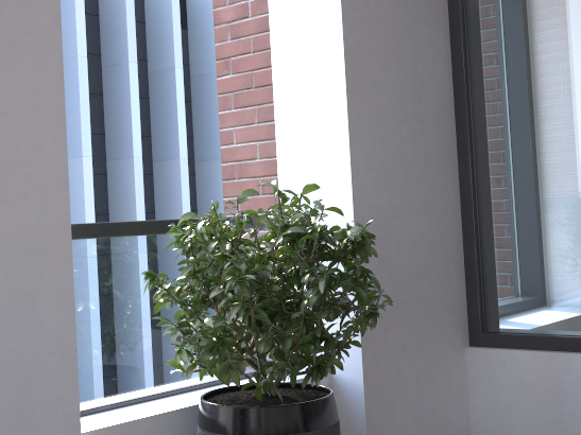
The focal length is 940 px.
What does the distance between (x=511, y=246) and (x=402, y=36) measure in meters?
0.98

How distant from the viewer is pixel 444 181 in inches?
158

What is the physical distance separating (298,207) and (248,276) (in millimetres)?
309

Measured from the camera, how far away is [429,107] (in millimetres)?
3960

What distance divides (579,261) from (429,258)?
57 centimetres

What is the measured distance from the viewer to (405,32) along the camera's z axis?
3840 millimetres

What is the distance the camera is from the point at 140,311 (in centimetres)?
313

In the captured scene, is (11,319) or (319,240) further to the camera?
(319,240)

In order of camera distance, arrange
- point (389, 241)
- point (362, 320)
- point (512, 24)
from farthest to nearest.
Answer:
point (512, 24), point (389, 241), point (362, 320)

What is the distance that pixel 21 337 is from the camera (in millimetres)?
2359

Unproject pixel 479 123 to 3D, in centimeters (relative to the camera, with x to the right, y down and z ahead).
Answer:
(80, -40, 407)

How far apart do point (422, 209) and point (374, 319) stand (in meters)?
1.13

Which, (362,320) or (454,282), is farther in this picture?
(454,282)

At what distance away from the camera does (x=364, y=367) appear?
11.5 feet

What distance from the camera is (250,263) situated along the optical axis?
107 inches

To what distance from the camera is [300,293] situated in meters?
3.07

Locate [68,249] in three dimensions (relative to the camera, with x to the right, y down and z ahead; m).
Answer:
(-0.59, 0.09, 2.49)

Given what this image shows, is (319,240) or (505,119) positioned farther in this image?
(505,119)

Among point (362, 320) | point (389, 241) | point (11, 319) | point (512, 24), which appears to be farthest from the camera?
point (512, 24)

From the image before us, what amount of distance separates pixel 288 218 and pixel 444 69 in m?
1.50

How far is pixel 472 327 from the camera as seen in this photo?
161 inches

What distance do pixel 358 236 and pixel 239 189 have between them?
125 cm

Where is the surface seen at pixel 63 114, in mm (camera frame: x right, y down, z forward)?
(-611, -279, 2489)
